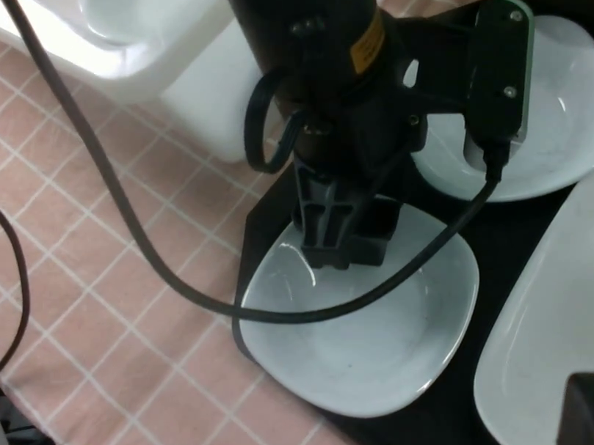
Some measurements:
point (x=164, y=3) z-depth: 461mm
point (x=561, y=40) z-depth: 399mm
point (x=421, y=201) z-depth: 409mm
